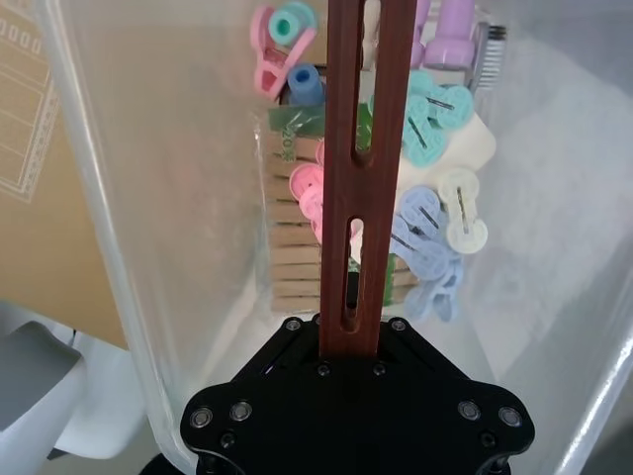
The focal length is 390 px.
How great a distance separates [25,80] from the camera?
0.342 metres

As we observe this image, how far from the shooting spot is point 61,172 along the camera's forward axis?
0.376m

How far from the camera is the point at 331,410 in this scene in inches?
4.31

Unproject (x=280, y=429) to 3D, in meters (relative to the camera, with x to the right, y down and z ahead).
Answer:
(-0.009, 0.052, 0.104)

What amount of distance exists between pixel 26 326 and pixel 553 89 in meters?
0.622

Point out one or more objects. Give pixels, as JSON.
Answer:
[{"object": "slotted handle", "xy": [361, 148]}]

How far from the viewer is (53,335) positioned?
0.493 m

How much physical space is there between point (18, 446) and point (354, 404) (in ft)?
1.658

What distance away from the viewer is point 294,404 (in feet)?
0.365

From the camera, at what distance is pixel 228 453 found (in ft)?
0.323

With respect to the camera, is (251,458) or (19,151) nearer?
(251,458)

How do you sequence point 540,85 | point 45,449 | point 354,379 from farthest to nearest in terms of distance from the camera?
1. point 45,449
2. point 540,85
3. point 354,379

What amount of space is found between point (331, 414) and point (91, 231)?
0.381m

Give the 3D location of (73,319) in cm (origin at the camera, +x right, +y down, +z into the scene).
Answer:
(-27.7, 9.4, 44.3)

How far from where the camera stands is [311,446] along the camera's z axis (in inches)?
3.93

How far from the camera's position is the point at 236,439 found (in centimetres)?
10.2

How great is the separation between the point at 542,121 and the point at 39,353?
1.951ft
